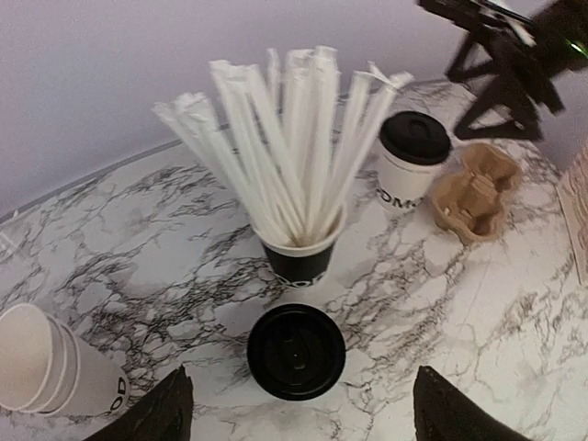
Input: A speaker who always confuses left and right asks for 'the left one' of the marble and the brown cup carrier in this picture. Which do they actually want, the brown cup carrier or the marble?
Output: the brown cup carrier
Input: To widen the gap between the brown cup carrier and the marble by moving only the brown cup carrier, should it be shoved right or left in the image?
Output: right
